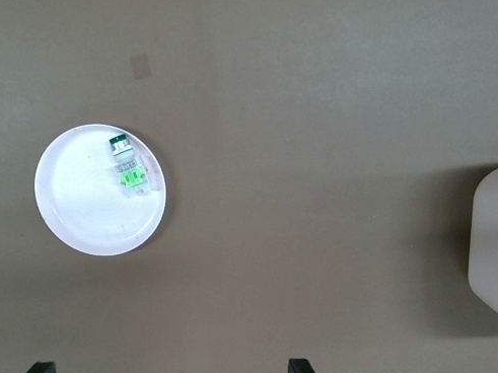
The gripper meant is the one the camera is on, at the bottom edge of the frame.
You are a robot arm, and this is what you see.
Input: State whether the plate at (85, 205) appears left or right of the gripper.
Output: left
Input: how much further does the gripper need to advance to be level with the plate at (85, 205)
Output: 40.9cm
